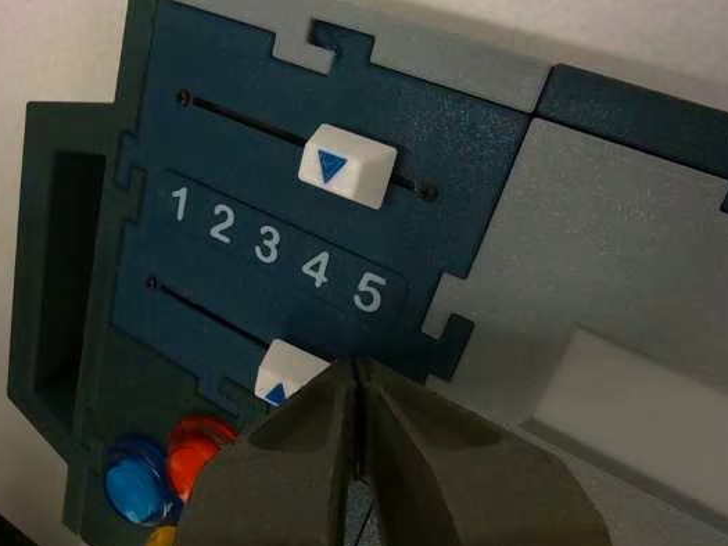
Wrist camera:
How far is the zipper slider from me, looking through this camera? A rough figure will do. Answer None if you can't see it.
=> None
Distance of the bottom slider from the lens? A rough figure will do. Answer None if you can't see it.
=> 15cm
